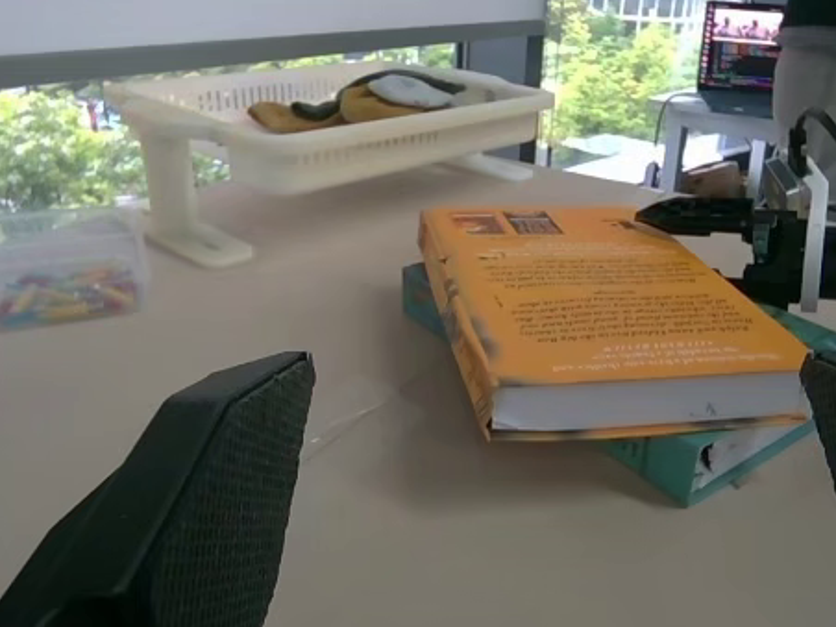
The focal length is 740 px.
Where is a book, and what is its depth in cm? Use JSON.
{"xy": [589, 330], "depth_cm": 34.6}
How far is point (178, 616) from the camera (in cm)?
6.3
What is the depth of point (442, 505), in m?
0.31
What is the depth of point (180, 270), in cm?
50.8
